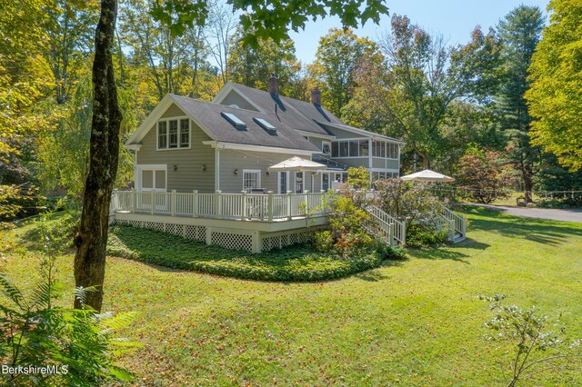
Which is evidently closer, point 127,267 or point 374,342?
point 374,342

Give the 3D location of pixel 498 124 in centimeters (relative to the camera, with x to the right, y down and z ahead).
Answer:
(2169, -717, 3759)

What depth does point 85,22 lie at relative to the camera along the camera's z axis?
72.7 ft

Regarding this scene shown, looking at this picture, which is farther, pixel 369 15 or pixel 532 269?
pixel 532 269

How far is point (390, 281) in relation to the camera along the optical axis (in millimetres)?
9352

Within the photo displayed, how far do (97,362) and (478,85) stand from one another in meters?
31.6

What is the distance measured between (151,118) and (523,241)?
1754 centimetres

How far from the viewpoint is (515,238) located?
53.0ft

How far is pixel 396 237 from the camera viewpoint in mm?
13875

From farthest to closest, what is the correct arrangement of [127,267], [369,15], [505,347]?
1. [127,267]
2. [505,347]
3. [369,15]

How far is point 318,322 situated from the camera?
666 cm

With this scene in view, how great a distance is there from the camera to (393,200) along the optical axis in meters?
14.6

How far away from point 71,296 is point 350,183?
32.1 ft

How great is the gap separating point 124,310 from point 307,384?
418 centimetres

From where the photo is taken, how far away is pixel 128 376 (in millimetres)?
3281

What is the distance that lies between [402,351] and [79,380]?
458 centimetres

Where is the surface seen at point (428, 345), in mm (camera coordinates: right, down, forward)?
(2258, 2497, 5902)

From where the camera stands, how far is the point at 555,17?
17594 millimetres

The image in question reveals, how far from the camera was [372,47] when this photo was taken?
38.6 metres

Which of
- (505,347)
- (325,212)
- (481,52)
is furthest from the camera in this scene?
(481,52)

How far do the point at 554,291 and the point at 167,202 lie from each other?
12.5 meters

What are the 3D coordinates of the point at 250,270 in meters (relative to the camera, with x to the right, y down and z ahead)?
(-1.11, 2.11, 9.89)

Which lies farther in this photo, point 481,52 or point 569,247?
point 481,52
